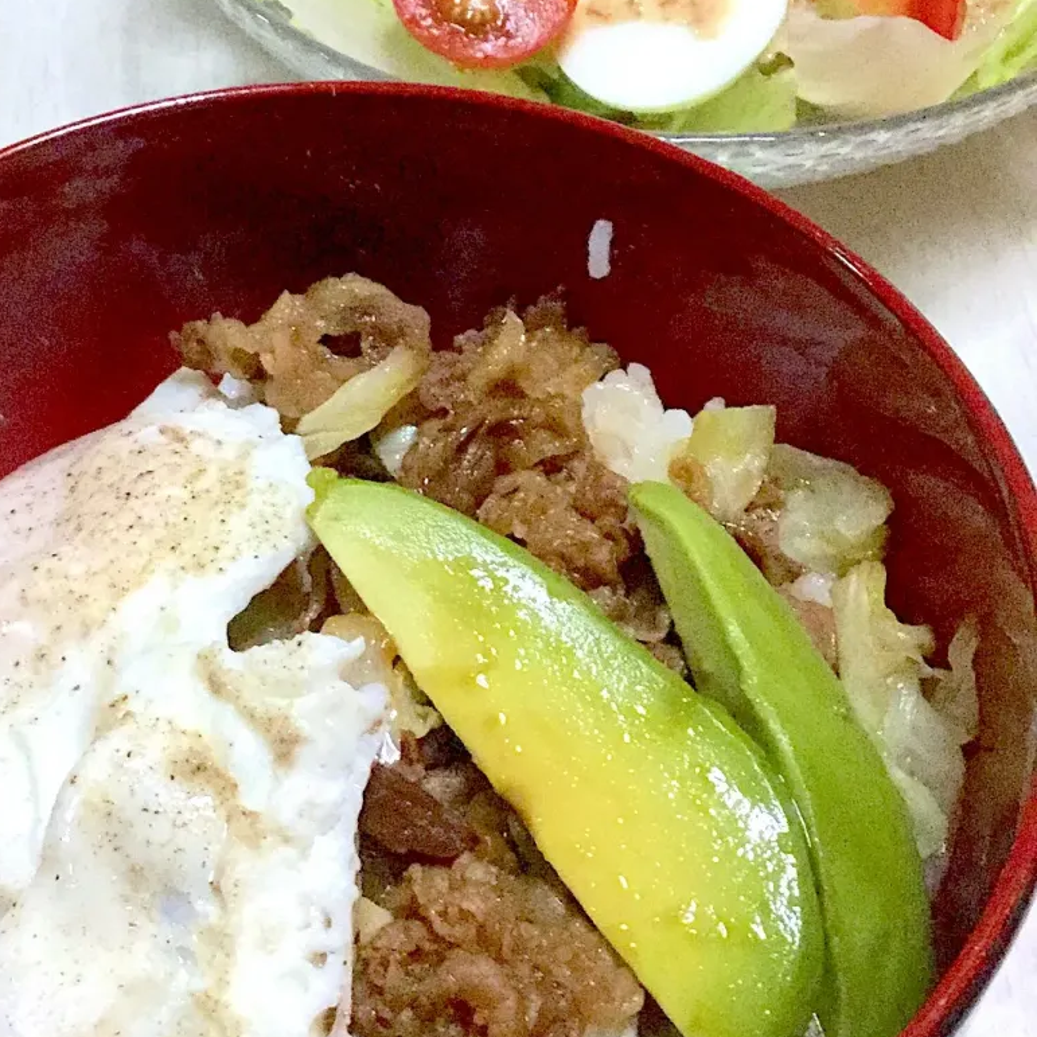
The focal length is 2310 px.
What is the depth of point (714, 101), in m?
0.370
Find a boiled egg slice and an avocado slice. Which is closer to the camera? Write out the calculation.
Boiled egg slice: at (673, 2), depth ≈ 37.5 cm
Avocado slice: at (604, 771), depth ≈ 24.9 cm
Depths: 24.9 < 37.5
Answer: avocado slice
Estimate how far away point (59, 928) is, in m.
0.246
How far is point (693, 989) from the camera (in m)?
0.243
